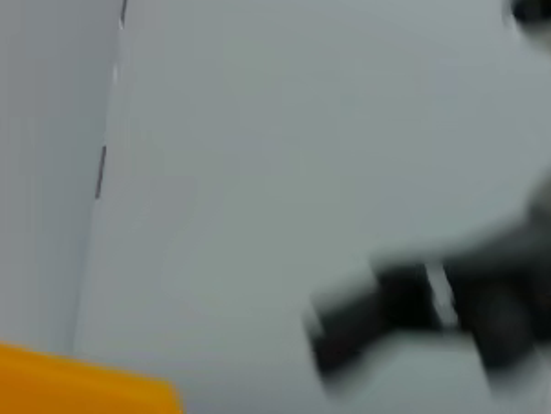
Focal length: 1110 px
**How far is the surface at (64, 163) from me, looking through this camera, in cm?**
85.0cm

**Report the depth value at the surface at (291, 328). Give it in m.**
0.916m

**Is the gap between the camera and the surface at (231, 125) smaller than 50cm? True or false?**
False

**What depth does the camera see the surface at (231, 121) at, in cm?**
90.4cm

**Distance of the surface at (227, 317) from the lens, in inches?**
36.2in

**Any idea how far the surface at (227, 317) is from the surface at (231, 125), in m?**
0.159m

